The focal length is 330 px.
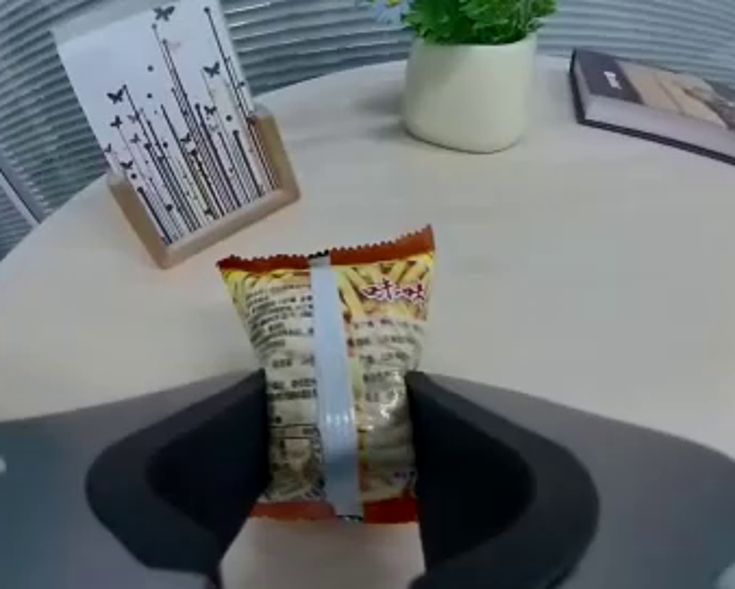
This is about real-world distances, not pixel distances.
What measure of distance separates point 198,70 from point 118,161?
0.222 feet

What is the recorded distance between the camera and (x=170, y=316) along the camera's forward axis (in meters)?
0.162

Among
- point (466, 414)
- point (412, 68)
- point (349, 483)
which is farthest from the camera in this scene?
point (412, 68)

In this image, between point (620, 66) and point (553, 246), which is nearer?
point (553, 246)

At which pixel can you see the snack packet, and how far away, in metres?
[327, 364], 0.109 metres

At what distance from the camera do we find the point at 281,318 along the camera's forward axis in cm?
11.4

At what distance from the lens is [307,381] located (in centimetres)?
10.9

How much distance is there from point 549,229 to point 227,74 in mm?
208

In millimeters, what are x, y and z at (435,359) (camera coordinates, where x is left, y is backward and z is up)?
(-29, -141, -28)

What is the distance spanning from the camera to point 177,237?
17.7 centimetres

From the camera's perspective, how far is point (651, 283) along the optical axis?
14.7cm

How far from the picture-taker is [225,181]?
0.587 ft

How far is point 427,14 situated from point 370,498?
240 mm

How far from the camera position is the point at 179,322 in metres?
0.159

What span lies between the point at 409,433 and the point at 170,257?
160 millimetres

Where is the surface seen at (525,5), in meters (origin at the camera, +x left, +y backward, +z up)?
(-0.108, -0.149, 0.179)

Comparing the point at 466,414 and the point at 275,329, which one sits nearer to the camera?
the point at 466,414

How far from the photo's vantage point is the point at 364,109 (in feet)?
0.915
